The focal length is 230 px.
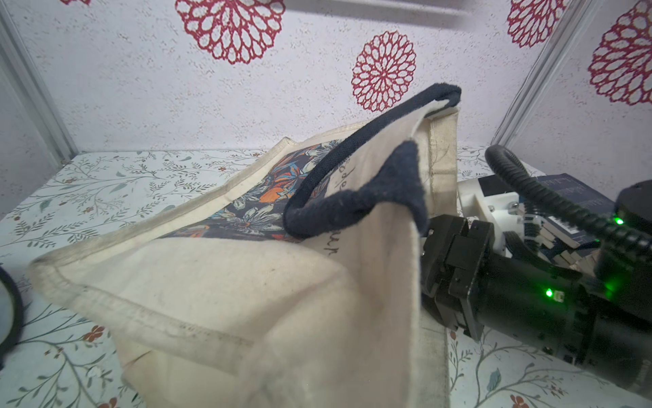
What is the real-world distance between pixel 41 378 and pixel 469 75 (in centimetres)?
90.9

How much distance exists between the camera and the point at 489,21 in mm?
545

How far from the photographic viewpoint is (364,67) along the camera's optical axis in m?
0.551

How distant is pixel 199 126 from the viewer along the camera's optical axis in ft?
1.771

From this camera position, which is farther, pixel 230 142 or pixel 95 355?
pixel 230 142

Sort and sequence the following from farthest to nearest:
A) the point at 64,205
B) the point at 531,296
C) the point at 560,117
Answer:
the point at 560,117, the point at 64,205, the point at 531,296

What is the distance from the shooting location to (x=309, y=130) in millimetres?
608

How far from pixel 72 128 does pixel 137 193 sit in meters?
0.263

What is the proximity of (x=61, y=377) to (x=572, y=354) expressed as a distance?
38.4cm

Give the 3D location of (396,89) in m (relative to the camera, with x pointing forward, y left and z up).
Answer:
(0.600, -0.226, 0.278)

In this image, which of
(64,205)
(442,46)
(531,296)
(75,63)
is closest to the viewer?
(531,296)

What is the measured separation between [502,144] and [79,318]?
1.056m

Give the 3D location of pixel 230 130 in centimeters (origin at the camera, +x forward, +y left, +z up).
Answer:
(56.0, 19.6, 16.5)

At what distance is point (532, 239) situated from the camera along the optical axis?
0.669ft

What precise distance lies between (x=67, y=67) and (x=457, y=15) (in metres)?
0.819

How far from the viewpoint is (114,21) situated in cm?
40.6

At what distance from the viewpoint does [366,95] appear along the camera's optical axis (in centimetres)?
59.3

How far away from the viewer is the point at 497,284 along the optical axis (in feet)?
0.531

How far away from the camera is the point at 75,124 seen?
18.98 inches

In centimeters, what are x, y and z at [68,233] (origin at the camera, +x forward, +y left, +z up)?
(31.7, 33.6, -4.1)

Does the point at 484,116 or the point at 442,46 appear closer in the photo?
the point at 442,46

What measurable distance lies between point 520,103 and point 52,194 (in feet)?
3.731

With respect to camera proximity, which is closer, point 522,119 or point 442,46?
point 442,46
